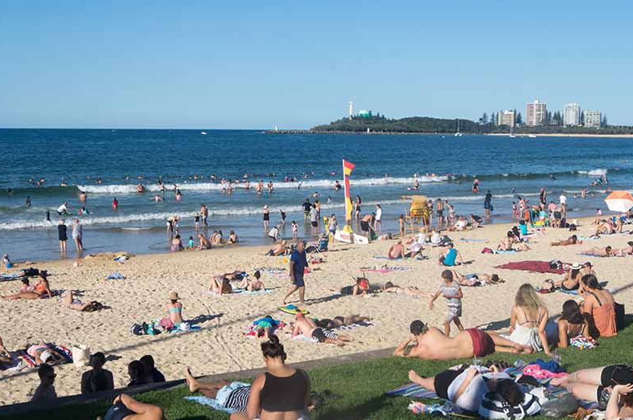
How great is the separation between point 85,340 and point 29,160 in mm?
70181

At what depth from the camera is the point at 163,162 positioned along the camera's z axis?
8034cm

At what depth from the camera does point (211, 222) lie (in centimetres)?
3537

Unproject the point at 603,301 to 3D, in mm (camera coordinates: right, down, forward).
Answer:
(4066, 1298, 10408)

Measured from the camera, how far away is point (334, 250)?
2466 centimetres

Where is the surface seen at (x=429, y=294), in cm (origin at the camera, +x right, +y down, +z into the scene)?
(252, 188, 1651)

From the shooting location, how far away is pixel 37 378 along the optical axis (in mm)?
10953

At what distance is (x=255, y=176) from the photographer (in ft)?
204

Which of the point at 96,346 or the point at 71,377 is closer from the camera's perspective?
the point at 71,377

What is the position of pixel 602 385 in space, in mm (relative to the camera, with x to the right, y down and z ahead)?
(2585, 1590, 6614)

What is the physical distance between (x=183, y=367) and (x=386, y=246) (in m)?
15.0

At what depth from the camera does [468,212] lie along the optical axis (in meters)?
40.4

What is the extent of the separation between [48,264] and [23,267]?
812 mm

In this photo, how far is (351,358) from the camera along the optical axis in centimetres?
916

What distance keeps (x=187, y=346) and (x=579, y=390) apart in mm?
7459

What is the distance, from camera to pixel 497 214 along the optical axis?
131 ft

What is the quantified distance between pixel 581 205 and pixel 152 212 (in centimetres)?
2496

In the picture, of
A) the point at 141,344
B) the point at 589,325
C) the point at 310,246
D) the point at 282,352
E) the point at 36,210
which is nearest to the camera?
the point at 282,352

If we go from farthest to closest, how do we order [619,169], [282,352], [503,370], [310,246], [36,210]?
[619,169] → [36,210] → [310,246] → [503,370] → [282,352]

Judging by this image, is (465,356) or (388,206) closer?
(465,356)

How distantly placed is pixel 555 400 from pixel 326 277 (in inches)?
513

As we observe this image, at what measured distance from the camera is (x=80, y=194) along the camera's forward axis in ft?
145

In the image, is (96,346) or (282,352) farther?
(96,346)
